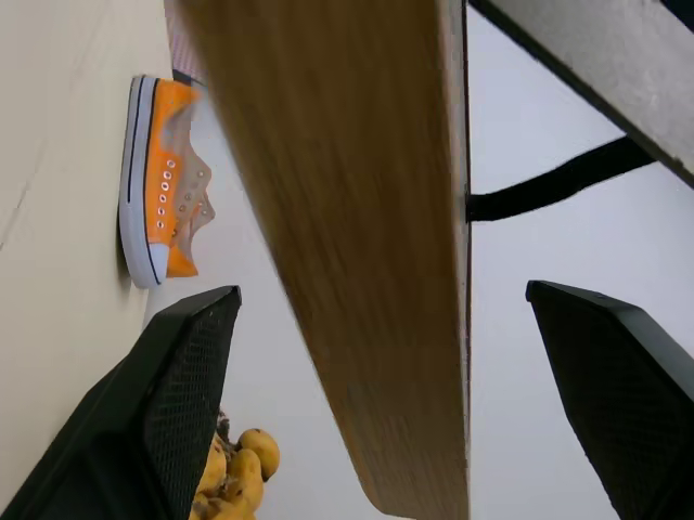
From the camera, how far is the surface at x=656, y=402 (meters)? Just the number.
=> 0.061
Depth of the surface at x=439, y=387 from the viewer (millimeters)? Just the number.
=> 91
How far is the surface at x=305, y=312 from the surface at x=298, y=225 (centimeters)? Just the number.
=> 1.9
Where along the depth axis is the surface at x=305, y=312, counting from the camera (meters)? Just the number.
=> 0.083
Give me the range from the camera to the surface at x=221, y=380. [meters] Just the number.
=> 0.096
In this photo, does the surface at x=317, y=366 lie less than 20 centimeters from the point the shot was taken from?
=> Yes
